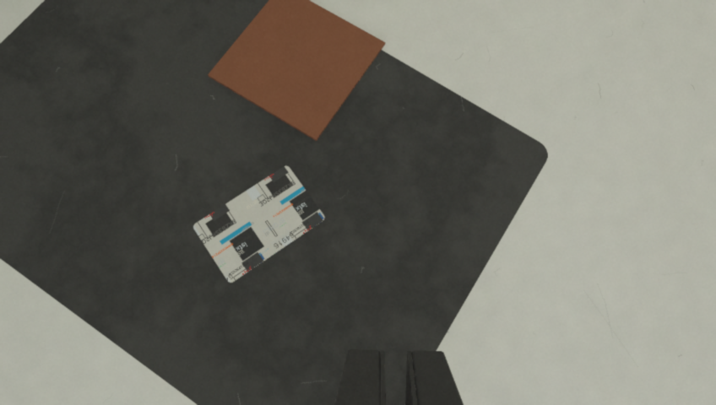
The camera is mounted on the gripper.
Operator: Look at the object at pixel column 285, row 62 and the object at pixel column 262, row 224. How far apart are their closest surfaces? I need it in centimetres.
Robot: 3.0
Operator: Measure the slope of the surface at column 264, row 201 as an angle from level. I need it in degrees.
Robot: 0
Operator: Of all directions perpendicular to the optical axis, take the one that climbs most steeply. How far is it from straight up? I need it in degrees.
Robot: 73
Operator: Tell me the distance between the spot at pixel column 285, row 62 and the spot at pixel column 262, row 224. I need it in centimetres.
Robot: 14.0
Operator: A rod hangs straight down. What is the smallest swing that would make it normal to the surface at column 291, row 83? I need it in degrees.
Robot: 0
